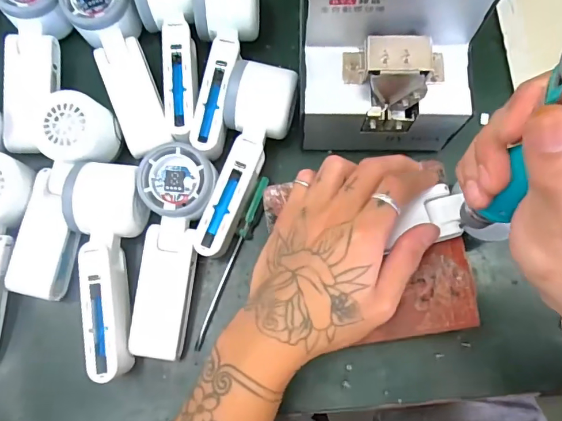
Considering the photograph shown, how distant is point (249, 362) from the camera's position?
0.925ft

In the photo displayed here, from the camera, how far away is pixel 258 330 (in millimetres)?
286

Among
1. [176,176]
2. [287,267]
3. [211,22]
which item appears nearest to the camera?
[287,267]

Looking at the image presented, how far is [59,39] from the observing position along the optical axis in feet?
1.357

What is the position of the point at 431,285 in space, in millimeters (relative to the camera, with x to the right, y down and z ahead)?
(113, 56, 337)

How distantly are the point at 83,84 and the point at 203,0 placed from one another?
0.469ft

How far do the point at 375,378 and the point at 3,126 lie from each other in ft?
1.238

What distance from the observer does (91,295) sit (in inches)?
13.39

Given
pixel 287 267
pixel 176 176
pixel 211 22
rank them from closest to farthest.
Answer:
1. pixel 287 267
2. pixel 176 176
3. pixel 211 22

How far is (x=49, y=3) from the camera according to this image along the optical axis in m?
0.395

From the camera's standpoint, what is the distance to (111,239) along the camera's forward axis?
356mm

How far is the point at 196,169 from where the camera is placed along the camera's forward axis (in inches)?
13.79

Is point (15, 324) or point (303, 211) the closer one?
point (303, 211)

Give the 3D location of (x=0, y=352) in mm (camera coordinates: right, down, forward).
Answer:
(-229, 116, 368)

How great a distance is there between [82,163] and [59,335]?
0.144 metres

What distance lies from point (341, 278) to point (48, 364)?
25.8cm

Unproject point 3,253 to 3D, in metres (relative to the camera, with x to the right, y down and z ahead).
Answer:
(-0.220, 0.034, 0.357)

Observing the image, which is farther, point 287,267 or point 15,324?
point 15,324

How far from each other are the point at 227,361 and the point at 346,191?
0.137 m

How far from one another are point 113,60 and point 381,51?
23.6 cm

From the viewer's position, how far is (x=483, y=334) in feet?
1.182

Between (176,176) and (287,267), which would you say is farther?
(176,176)

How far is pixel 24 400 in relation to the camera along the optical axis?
35.4 centimetres
